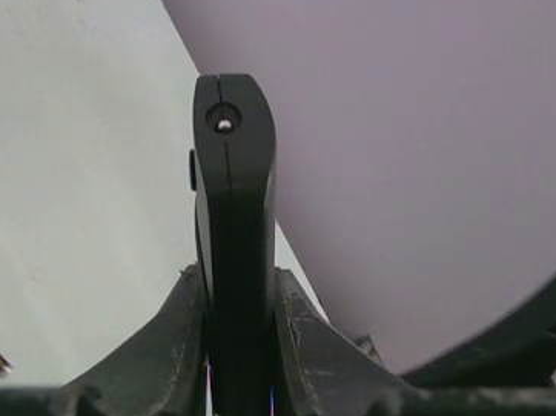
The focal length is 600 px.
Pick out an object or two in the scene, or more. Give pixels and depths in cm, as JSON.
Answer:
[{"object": "remote", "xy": [235, 204], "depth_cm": 9.3}]

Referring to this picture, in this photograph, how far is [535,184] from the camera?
693 mm

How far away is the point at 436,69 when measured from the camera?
704 mm

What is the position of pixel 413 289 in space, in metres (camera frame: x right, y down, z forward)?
(0.173, 0.104, 0.778)

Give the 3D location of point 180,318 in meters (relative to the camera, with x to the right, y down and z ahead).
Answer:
(-0.018, 0.021, 0.113)

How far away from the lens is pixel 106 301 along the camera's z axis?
46.0cm

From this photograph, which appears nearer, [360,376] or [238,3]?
[360,376]

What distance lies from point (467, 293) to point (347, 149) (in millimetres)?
232

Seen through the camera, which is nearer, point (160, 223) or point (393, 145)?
point (160, 223)

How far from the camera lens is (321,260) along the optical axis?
81.6 centimetres

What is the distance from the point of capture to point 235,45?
2.597 ft

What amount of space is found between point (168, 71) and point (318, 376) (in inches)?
25.32

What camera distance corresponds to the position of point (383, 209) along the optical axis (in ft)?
2.520

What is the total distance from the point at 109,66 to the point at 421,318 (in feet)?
1.612

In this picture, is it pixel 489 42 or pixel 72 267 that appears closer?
pixel 72 267

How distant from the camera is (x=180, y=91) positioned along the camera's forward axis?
693 millimetres

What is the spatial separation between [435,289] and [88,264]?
0.466 meters

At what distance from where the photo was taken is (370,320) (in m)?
0.811
